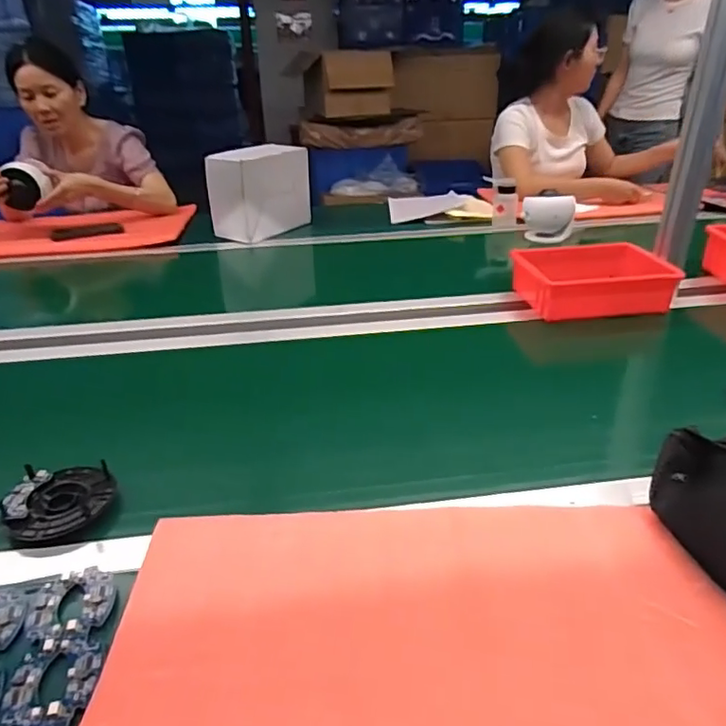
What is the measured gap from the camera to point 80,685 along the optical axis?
0.399 metres

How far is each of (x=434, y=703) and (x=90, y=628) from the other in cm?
27.1

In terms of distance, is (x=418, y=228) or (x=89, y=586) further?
(x=418, y=228)

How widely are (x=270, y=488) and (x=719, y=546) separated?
0.965 metres

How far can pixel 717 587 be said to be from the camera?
0.456 meters

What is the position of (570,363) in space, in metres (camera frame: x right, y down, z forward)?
(0.361, 0.001, 0.967)

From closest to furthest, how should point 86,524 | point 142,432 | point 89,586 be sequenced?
1. point 89,586
2. point 86,524
3. point 142,432

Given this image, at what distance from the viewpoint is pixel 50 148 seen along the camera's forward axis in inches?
65.57

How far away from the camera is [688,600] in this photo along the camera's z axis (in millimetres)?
447

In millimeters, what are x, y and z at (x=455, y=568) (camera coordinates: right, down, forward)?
(81, 178, 484)

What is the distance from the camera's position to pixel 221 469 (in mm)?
1262

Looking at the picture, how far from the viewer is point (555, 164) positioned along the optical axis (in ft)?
5.688

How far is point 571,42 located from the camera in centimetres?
154.8

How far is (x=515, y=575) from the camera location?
18.88 inches

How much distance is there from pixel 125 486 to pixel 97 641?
0.738 meters

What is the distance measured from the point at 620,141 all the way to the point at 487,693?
2360 millimetres

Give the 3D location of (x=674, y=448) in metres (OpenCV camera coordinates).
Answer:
(0.304, 0.083, 0.543)

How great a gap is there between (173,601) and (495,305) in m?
0.767

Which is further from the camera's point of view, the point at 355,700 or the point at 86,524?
the point at 86,524

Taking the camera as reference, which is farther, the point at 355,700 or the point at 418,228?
the point at 418,228

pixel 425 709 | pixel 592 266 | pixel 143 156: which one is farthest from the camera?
pixel 143 156

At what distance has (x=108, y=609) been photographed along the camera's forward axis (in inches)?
18.02

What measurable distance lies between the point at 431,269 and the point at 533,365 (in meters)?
0.670
